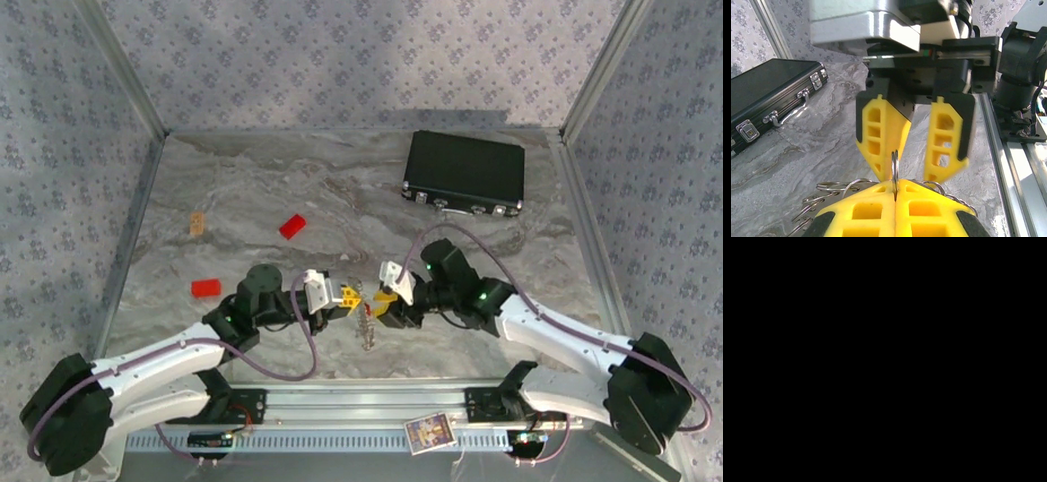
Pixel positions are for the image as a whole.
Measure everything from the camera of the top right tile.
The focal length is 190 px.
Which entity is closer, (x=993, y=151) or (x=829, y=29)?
(x=829, y=29)

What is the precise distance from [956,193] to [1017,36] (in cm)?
25.6

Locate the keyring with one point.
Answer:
(894, 165)

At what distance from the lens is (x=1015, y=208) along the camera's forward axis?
0.797 feet

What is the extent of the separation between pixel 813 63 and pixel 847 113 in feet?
0.618

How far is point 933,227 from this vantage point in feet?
0.193

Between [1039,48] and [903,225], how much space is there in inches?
12.91

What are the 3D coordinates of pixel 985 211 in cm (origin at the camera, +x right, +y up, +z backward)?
(11.9, -11.8, -24.3)

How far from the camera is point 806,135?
0.393m

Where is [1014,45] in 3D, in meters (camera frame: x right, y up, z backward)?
(0.191, 0.113, -0.297)

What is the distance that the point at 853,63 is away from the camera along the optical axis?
64.7 cm

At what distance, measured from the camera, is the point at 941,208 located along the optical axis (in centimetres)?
6.5

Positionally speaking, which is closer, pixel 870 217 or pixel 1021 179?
pixel 870 217

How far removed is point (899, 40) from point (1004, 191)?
27.0cm

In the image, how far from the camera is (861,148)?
0.472 ft

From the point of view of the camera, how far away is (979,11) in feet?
1.818

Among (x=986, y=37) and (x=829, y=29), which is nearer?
(x=829, y=29)

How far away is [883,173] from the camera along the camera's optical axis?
13.7 cm
